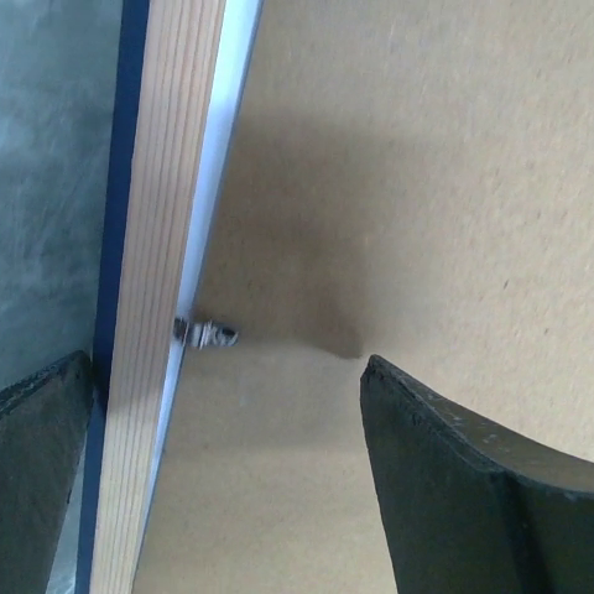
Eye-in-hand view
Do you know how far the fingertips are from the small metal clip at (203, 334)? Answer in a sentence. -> From the fingertips, the distance to the small metal clip at (203, 334) comes to 1.2 centimetres.
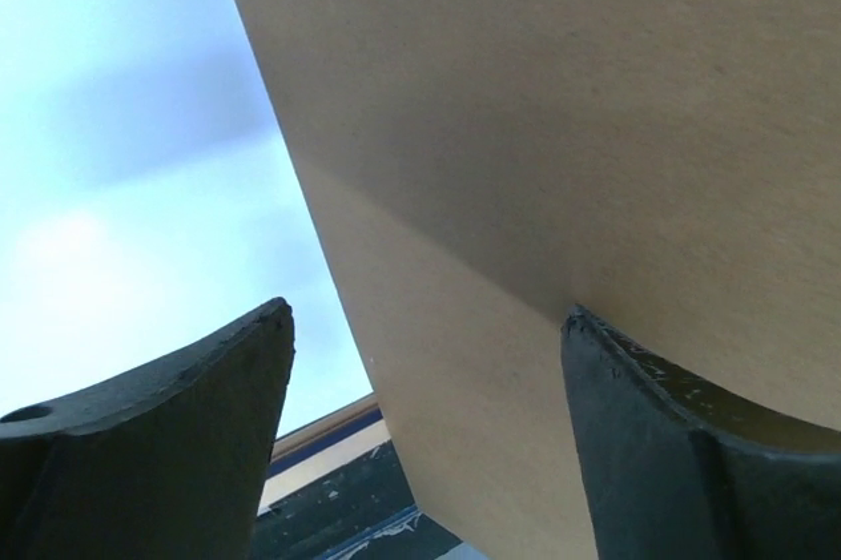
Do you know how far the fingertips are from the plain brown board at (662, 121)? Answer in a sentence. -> From the fingertips, the distance to the plain brown board at (662, 121) comes to 7.8 centimetres.
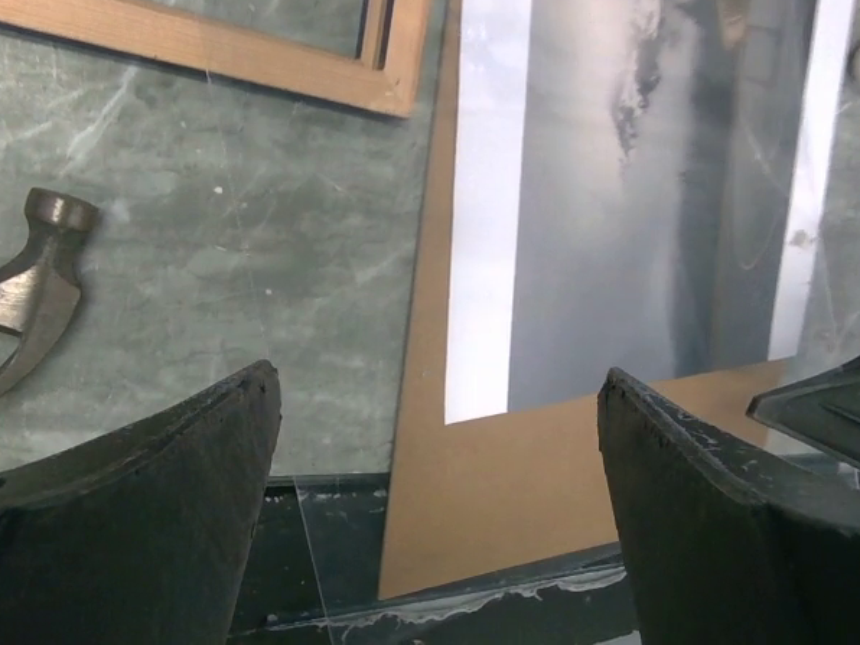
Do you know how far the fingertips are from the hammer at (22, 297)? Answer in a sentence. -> From the fingertips, the distance to the hammer at (22, 297) comes to 14.4 centimetres.
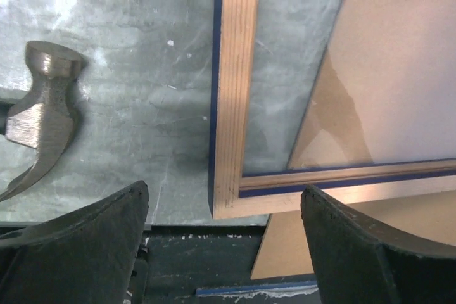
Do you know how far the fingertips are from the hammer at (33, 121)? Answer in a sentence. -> From the fingertips, the distance to the hammer at (33, 121) comes to 9.4 centimetres.
